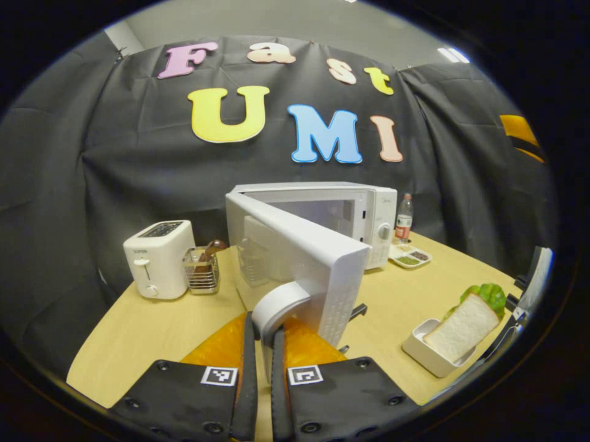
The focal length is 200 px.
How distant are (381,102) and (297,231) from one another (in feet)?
4.10

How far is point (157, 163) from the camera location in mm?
593

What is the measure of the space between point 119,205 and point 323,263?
85.9 centimetres

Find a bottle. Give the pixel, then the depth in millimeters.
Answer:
(405,218), 720 millimeters

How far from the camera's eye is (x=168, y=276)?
0.37 meters

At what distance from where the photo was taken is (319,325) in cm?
11.1

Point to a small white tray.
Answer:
[422,353]

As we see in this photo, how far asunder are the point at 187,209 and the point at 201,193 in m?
0.09

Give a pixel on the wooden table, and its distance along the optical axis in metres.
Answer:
(149,337), 0.240 metres

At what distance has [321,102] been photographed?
0.79m

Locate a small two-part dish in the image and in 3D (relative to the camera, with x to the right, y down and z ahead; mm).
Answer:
[410,256], at (436, 142, 630)

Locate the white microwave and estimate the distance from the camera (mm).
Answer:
[359,211], 492 mm

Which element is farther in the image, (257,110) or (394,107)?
(394,107)

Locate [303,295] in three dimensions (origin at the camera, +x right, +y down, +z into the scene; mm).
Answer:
(7, 54, 117)

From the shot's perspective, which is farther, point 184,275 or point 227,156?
point 227,156

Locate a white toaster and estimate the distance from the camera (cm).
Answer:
(159,267), 34.9 cm

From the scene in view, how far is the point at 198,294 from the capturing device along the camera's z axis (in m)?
0.42

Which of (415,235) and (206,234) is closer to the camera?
(206,234)

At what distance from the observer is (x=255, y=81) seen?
0.67 m

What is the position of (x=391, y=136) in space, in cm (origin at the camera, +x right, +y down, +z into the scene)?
(58.2, -54.4, 94.3)

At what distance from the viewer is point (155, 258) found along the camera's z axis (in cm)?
34.1

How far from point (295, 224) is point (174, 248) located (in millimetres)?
380

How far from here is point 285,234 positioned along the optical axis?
14.0 centimetres
